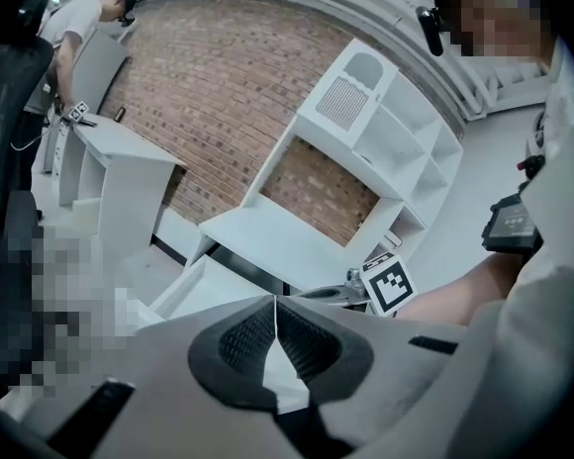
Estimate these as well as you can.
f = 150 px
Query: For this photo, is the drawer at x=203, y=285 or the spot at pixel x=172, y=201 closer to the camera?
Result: The drawer at x=203, y=285
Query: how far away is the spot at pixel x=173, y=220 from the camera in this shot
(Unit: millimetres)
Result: 980 millimetres
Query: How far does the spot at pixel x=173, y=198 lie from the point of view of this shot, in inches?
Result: 37.7 inches
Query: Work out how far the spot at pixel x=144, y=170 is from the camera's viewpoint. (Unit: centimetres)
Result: 56.8 centimetres
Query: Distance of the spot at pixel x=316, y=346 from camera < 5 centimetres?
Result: No
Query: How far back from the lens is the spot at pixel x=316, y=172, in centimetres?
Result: 94.4 centimetres
